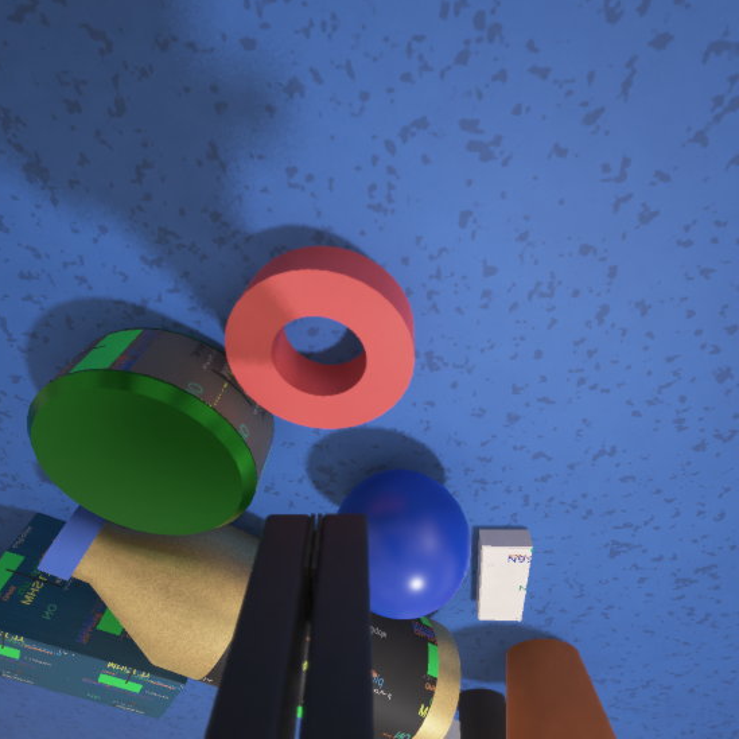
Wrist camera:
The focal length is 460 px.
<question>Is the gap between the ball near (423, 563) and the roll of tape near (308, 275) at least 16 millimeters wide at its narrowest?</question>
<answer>yes</answer>
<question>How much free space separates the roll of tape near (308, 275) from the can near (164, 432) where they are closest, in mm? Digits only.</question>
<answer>5</answer>
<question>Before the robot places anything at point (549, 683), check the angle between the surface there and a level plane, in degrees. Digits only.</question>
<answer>81</answer>
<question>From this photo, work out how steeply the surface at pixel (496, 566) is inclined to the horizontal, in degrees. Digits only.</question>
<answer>0</answer>
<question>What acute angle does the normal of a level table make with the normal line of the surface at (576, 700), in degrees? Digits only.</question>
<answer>81</answer>
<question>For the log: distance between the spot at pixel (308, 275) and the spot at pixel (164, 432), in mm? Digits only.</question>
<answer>74</answer>
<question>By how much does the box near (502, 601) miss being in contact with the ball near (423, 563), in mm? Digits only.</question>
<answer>23</answer>
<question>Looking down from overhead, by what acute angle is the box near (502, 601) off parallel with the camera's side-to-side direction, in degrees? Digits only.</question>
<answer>84</answer>
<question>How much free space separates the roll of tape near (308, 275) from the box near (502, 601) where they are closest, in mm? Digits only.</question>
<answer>99</answer>
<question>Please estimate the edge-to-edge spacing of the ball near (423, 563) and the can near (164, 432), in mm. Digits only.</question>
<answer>34</answer>
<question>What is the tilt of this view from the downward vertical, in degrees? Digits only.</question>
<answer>36</answer>
